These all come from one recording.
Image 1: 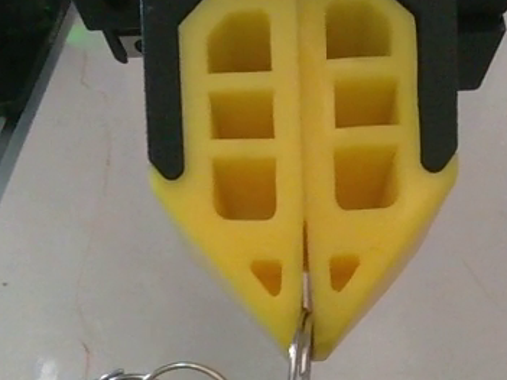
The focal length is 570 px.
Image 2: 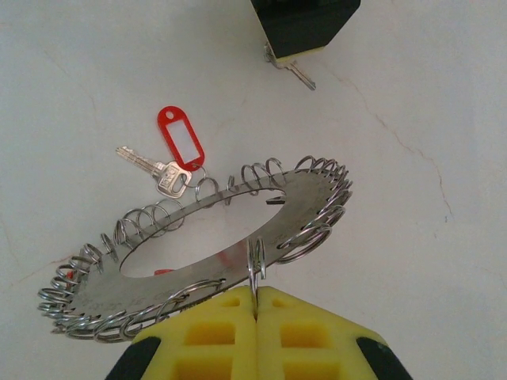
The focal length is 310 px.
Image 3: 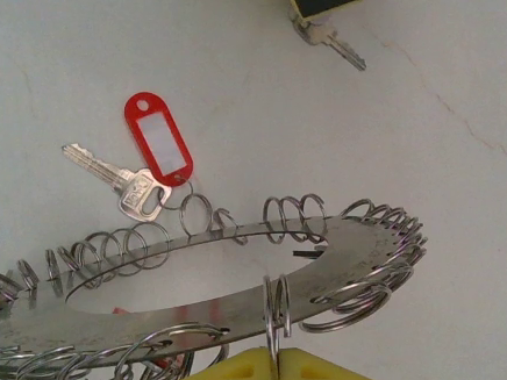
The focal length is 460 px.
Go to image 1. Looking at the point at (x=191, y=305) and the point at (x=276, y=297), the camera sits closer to the point at (x=276, y=297).
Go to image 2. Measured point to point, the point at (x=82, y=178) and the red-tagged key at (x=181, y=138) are 7.0 cm apart.
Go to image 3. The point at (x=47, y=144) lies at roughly 21.0 cm from the camera.
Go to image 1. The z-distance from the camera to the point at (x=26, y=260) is 28.9 cm.
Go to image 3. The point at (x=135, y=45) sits 22.7 cm from the camera.
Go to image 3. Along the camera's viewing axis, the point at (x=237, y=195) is 24.3 cm out.
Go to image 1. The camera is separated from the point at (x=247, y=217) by 10.6 cm.
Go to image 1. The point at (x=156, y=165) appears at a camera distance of 9.4 cm.
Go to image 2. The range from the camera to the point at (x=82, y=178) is 20.2 cm.
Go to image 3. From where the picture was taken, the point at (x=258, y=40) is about 25.2 cm away.
